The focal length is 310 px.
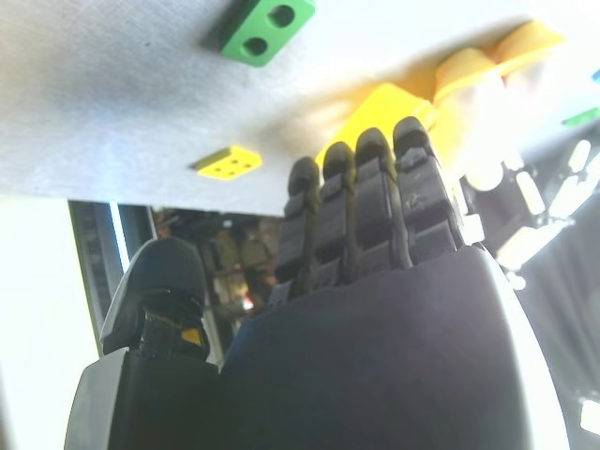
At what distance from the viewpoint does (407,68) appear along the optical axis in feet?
0.70

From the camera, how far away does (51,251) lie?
14.15 inches

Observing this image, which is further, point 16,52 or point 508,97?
point 508,97

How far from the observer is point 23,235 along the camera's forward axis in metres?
0.34

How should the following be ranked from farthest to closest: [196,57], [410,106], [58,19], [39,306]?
1. [39,306]
2. [410,106]
3. [196,57]
4. [58,19]

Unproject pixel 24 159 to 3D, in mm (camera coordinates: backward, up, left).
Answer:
(-187, 50, 184)

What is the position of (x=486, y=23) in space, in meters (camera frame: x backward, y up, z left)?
(-0.190, 0.135, -0.103)

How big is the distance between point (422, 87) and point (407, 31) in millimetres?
71

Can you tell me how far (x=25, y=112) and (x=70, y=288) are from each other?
29.3 cm

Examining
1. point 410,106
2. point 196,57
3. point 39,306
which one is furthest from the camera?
point 39,306

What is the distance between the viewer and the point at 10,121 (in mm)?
154

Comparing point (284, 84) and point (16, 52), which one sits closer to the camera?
point (16, 52)

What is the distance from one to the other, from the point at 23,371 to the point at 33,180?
256mm

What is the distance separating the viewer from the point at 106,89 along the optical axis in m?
0.15

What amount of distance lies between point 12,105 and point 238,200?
25.8 cm

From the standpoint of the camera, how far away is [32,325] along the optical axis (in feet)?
1.12

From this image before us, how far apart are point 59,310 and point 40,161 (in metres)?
0.25

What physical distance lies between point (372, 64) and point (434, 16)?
1.67 inches

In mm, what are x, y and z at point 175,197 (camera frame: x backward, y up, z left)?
(-323, 44, 152)

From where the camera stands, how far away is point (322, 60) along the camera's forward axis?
0.18m

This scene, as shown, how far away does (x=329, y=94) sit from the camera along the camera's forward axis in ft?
0.72

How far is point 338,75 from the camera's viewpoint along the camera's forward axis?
0.659 feet

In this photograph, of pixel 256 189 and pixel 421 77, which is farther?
pixel 256 189
